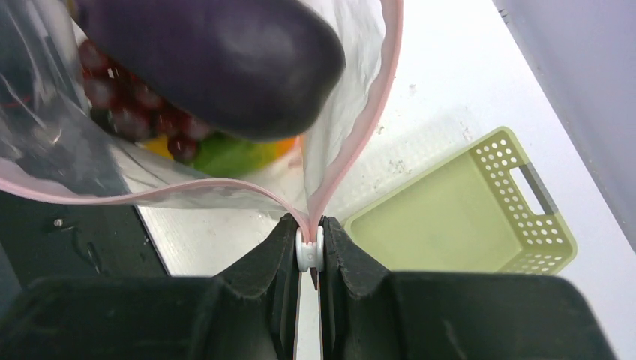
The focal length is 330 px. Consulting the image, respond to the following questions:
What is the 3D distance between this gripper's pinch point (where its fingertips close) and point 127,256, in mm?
329

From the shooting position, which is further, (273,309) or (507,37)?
(507,37)

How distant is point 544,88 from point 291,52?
662mm

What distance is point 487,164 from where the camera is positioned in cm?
51.2

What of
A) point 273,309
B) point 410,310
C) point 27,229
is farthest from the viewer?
point 27,229

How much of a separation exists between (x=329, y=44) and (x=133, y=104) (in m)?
0.115

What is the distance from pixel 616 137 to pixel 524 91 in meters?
0.177

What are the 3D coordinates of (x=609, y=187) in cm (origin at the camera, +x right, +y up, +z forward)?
(55.6, -1.4, 60.9)

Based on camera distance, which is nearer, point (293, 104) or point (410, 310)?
point (410, 310)

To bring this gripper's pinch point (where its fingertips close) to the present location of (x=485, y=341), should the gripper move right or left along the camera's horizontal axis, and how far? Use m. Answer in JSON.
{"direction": "right", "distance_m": 0.019}

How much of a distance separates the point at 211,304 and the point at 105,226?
1.381 ft

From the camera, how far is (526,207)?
19.17 inches

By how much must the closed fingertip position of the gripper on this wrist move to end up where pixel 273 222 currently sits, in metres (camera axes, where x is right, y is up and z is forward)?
(-0.053, -0.039, 0.286)

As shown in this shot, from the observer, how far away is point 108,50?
0.466 feet

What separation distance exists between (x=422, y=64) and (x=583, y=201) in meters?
0.386

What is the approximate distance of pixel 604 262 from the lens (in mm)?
569

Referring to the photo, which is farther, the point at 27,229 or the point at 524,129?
the point at 524,129

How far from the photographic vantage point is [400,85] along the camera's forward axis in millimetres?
526

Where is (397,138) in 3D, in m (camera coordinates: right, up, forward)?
(0.128, 0.064, 0.507)

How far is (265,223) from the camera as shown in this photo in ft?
1.419

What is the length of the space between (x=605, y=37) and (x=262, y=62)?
659 mm

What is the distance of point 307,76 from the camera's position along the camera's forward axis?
145mm

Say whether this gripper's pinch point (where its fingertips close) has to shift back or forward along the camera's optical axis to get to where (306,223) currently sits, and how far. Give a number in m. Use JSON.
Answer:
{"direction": "back", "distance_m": 0.031}

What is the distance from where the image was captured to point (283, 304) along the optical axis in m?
0.085

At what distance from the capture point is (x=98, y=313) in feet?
0.102

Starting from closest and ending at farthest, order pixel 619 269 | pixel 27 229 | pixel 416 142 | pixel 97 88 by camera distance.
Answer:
pixel 97 88
pixel 27 229
pixel 416 142
pixel 619 269

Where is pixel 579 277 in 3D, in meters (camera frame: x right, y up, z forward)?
(0.449, -0.168, 0.547)
